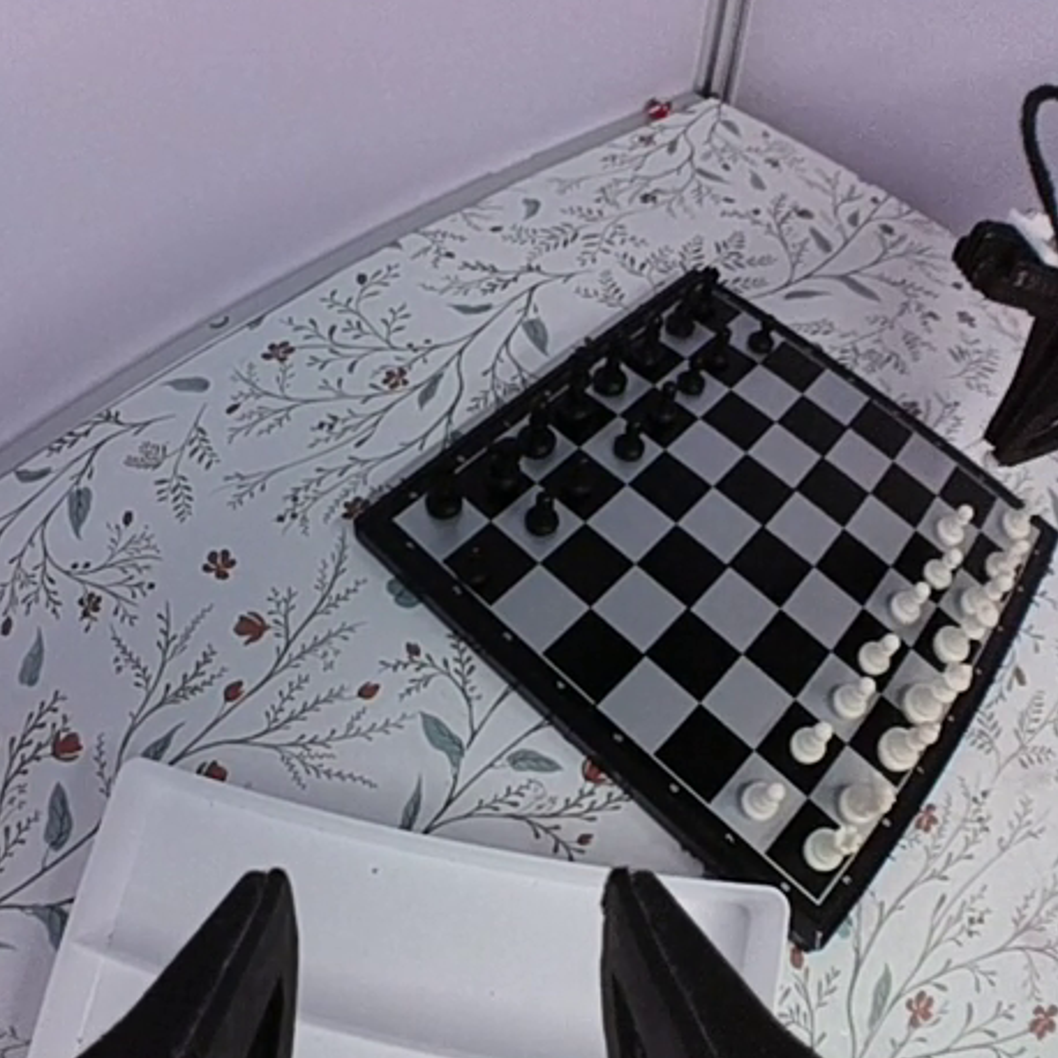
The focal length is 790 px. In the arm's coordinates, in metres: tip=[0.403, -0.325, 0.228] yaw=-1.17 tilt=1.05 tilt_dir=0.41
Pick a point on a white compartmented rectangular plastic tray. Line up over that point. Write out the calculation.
White compartmented rectangular plastic tray: pixel (449, 957)
Spot straight below the gripper: (454, 961)
Offset right in the image ≈ -0.002 m
Offset up in the image ≈ 0.002 m
Image right, in the arm's axes = (cos(yaw), sin(yaw)) = (cos(-1.17), sin(-1.17)) = (0.390, -0.921)
Image up, in the arm's axes = (-sin(yaw), cos(yaw)) = (0.921, 0.390)
Move = offset right * image right + offset up * image up = -0.002 * (0.390, -0.921) + 0.002 * (0.921, 0.390) = (0.001, 0.003) m
Goal = tip + move = (0.403, -0.325) + (0.001, 0.003) = (0.404, -0.322) m
Distance to move = sqrt(0.001^2 + 0.003^2) = 0.003 m
Lined up to begin with (within 0.02 m)? 0.003 < 0.02, so yes
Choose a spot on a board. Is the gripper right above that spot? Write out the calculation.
Board: pixel (717, 571)
Spot straight below the gripper: (454, 961)
Offset right in the image ≈ 0.122 m
Offset up in the image ≈ 0.165 m
Image right, in the arm's axes = (cos(yaw), sin(yaw)) = (cos(-1.17), sin(-1.17)) = (0.390, -0.921)
Image up, in the arm's axes = (-sin(yaw), cos(yaw)) = (0.921, 0.390)
Move = offset right * image right + offset up * image up = 0.122 * (0.390, -0.921) + 0.165 * (0.921, 0.390) = (0.200, -0.048) m
Goal = tip + move = (0.403, -0.325) + (0.200, -0.048) = (0.603, -0.373) m
Distance to move = sqrt(0.200^2 + (-0.048)^2) = 0.206 m
Lined up (within 0.02 m)? 0.206 >= 0.02, so no
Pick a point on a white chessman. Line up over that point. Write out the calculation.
White chessman: pixel (952, 525)
Spot straight below the gripper: (454, 961)
Offset right in the image ≈ 0.261 m
Offset up in the image ≈ 0.185 m
Image right, in the arm's axes = (cos(yaw), sin(yaw)) = (cos(-1.17), sin(-1.17)) = (0.390, -0.921)
Image up, in the arm's axes = (-sin(yaw), cos(yaw)) = (0.921, 0.390)
Move = offset right * image right + offset up * image up = 0.261 * (0.390, -0.921) + 0.185 * (0.921, 0.390) = (0.272, -0.168) m
Goal = tip + move = (0.403, -0.325) + (0.272, -0.168) = (0.675, -0.493) m
Distance to move = sqrt(0.272^2 + (-0.168)^2) = 0.320 m
Lined up to begin with (within 0.02 m)? 0.320 >= 0.02, so no
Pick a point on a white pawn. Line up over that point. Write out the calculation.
White pawn: pixel (876, 652)
Spot straight below the gripper: (454, 961)
Offset right in the image ≈ 0.191 m
Offset up in the image ≈ 0.118 m
Image right, in the arm's axes = (cos(yaw), sin(yaw)) = (cos(-1.17), sin(-1.17)) = (0.390, -0.921)
Image up, in the arm's axes = (-sin(yaw), cos(yaw)) = (0.921, 0.390)
Move = offset right * image right + offset up * image up = 0.191 * (0.390, -0.921) + 0.118 * (0.921, 0.390) = (0.183, -0.130) m
Goal = tip + move = (0.403, -0.325) + (0.183, -0.130) = (0.586, -0.455) m
Distance to move = sqrt(0.183^2 + (-0.130)^2) = 0.224 m
Lined up to begin with (within 0.02 m)? 0.224 >= 0.02, so no
